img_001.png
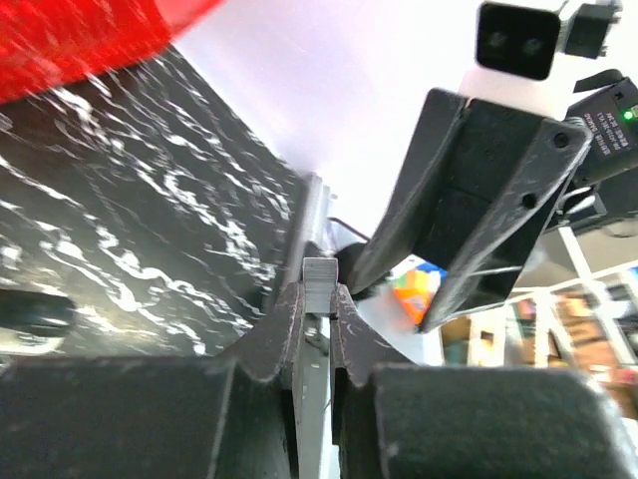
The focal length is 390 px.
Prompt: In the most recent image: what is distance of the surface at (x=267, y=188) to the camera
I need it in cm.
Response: 71.3 cm

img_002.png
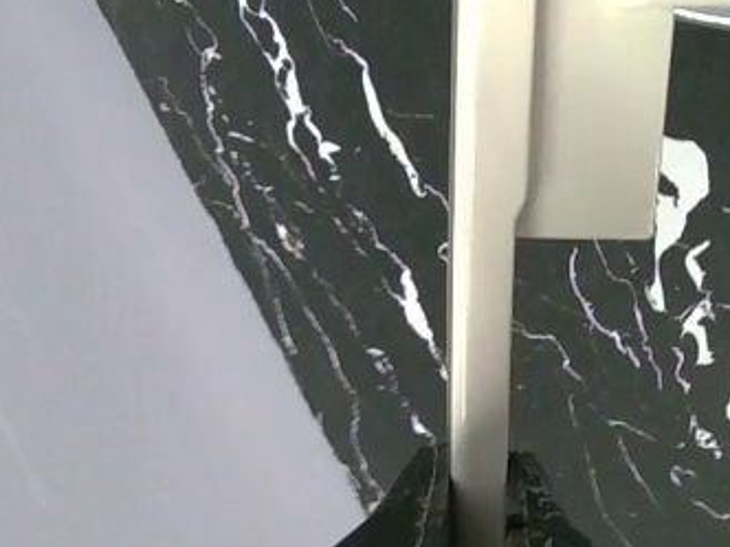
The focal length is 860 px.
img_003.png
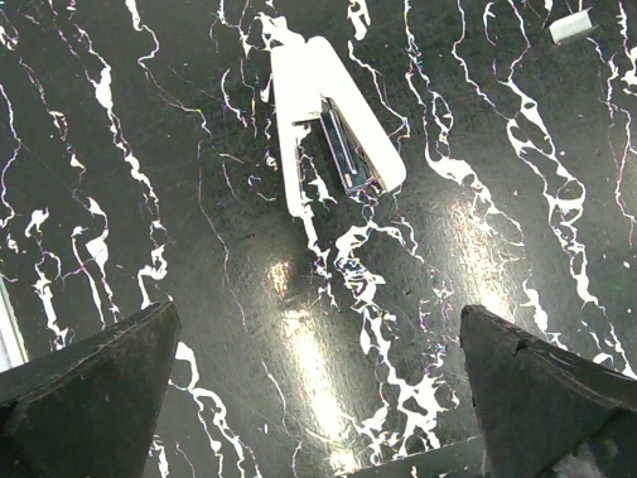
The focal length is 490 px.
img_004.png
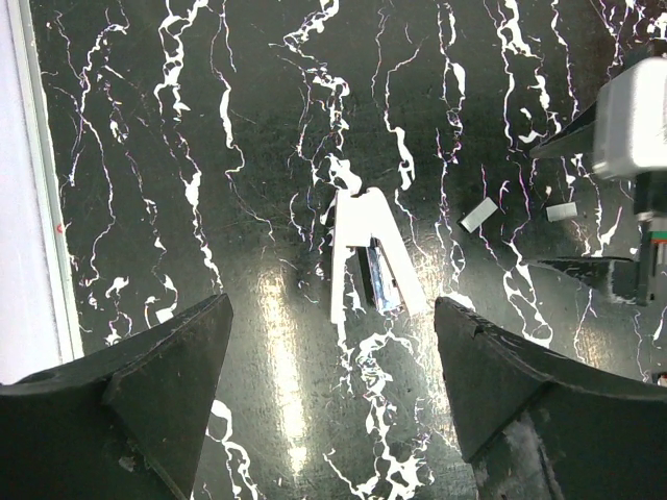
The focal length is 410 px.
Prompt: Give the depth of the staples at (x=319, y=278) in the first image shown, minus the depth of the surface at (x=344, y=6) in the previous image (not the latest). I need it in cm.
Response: -18.2 cm

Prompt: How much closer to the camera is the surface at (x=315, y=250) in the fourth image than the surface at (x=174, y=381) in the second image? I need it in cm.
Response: 10.1 cm

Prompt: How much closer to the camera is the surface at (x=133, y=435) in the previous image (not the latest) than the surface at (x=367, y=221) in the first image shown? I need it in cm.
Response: 86.9 cm

